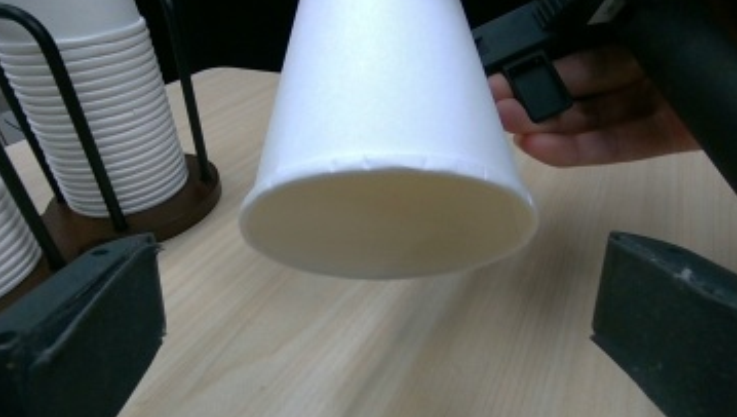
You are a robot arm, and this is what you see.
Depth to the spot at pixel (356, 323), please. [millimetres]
201mm

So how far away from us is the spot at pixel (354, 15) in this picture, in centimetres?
11.7cm

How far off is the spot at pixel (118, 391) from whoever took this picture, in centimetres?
6.8cm

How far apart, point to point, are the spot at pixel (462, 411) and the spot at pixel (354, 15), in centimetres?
14.0cm

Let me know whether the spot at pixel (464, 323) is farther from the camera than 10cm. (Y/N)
Y

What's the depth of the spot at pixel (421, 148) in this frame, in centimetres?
9.4cm

